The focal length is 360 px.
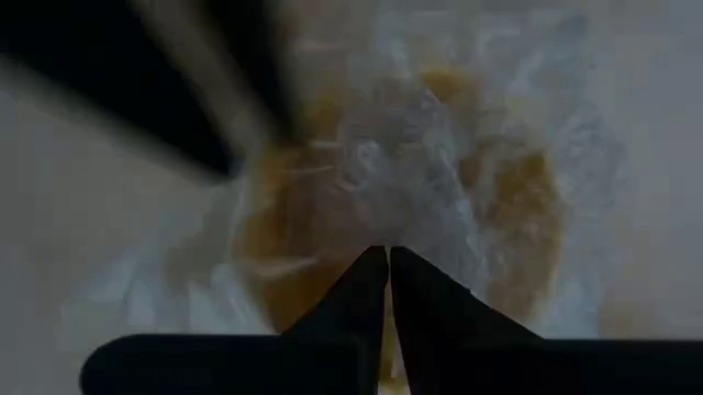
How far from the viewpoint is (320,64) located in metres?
0.159

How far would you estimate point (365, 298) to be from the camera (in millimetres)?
70

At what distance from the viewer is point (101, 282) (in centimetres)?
17.0

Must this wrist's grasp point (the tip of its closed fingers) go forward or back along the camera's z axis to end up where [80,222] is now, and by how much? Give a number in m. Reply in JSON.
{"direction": "forward", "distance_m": 0.057}

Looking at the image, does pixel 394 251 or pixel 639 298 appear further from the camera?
pixel 639 298

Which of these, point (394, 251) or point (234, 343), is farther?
point (394, 251)

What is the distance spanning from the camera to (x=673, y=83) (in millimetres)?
201

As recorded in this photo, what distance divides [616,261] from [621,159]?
0.199ft

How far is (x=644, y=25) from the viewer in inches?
7.65

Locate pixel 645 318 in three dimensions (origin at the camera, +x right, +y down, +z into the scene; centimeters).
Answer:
(18.1, 7.4, 21.7)

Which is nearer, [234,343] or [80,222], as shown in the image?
[234,343]

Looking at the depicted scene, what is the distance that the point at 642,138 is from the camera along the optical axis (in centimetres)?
20.2

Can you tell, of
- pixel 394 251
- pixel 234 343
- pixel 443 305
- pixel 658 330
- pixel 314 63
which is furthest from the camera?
pixel 658 330

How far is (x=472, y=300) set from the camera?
6.9 cm

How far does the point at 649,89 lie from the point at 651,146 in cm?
3.2

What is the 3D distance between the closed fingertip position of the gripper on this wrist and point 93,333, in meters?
0.157

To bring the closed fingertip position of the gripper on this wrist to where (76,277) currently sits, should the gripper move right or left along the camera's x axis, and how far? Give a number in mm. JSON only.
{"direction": "left", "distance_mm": 142}

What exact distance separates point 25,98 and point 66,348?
0.388ft

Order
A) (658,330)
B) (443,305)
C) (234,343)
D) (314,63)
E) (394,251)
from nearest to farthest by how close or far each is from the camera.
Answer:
(234,343) → (443,305) → (394,251) → (314,63) → (658,330)

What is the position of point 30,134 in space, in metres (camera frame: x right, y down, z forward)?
(-0.145, -0.029, 0.159)

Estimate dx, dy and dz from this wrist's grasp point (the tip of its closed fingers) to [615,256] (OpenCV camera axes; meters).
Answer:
(0.146, 0.015, 0.099)

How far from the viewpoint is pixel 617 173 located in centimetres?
20.2

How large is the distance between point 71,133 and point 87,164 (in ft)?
0.049

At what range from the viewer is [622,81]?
195mm

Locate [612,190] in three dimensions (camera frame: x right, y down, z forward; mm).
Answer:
(149, -5, 202)

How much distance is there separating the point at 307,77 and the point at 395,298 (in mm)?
108

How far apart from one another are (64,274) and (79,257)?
1.1 centimetres
